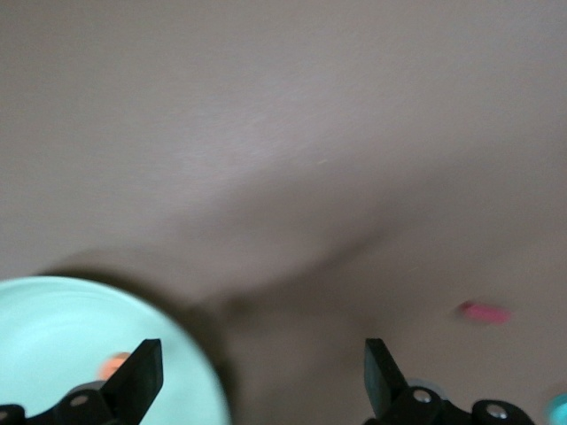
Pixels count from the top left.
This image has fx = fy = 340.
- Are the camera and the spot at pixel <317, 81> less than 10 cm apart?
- No
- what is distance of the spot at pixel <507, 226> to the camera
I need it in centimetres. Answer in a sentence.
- The spot at pixel <507, 226> appears at a camera distance of 22.1 cm.
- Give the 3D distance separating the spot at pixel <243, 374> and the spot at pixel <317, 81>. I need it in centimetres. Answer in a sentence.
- The distance separating the spot at pixel <243, 374> and the spot at pixel <317, 81> is roughly 19.5 cm.
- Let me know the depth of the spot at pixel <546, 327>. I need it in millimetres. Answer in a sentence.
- Along the camera's viewing axis, the spot at pixel <546, 327> is 229 mm out.
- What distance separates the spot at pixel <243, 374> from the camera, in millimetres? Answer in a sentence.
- Along the camera's viewing axis, the spot at pixel <243, 374> is 228 mm out.
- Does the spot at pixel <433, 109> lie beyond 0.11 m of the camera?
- Yes
